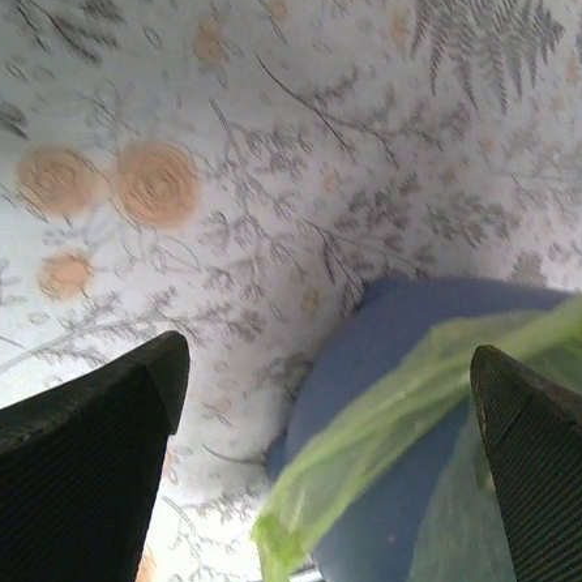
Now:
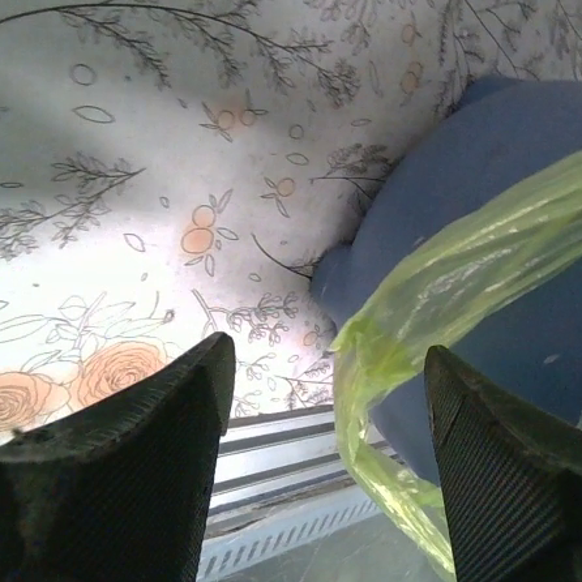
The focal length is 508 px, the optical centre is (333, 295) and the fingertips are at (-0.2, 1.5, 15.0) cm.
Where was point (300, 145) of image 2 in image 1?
[227, 374]
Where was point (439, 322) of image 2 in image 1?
[318, 513]
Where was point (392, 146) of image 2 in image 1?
[308, 351]
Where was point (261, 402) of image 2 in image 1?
[246, 572]
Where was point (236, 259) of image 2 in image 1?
[195, 466]
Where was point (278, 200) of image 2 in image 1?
[219, 416]
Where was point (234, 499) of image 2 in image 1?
out of view
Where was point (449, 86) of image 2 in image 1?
[347, 295]
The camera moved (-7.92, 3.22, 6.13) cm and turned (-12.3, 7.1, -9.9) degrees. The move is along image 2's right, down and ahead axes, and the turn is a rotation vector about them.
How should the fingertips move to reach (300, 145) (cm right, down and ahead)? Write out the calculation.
Same point in image 1: (227, 374)
Lens distortion: small
With the camera's turn undone = (227, 374) rotated by (12.3, -7.1, 9.9) degrees = (157, 240)
Disparity in x = 157 - 300 = -143 px
Pixels from centre = 157 - 333 = -176 px
Depth = (focal length × move right - pixels from centre × move ahead) / disparity = (508 × (-7.92) - (-176) × 6.13) / (-143) = (-4023.36 - (-1078.88)) / (-143) = -2944.48 / (-143) = 20.6 cm
Right of the camera = (x - centre x) × depth / focal length = (300 - 333) × 20.6 / 508 = -1.3 cm
Down from the camera = (y - centre y) × depth / focal length = (145 - 295) × 20.6 / 508 = -6.1 cm
Offset = (right, down, depth) - fingertips = (-1.3, -6.1, 20.6) - (-0.2, 1.5, 15.0) = (-1.1, -7.6, 5.6) cm
Between the fingers? no
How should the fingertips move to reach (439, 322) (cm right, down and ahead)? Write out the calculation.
Same point in image 1: (318, 513)
Lens distortion: small
With the camera's turn undone = (318, 513) rotated by (12.3, -7.1, 9.9) degrees = (231, 385)
Disparity in x = 231 - 439 = -208 px
Pixels from centre = 231 - 333 = -102 px
Depth = (focal length × move right - pixels from centre × move ahead) / disparity = (508 × (-7.92) - (-102) × 6.13) / (-208) = (-4023.36 - (-625.26)) / (-208) = -3398.1 / (-208) = 16.3 cm
Right of the camera = (x - centre x) × depth / focal length = (439 - 333) × 16.3 / 508 = 3.4 cm
Down from the camera = (y - centre y) × depth / focal length = (322 - 295) × 16.3 / 508 = 0.9 cm
Offset = (right, down, depth) - fingertips = (3.4, 0.9, 16.3) - (-0.2, 1.5, 15.0) = (3.6, -0.6, 1.3) cm
Between the fingers? maybe
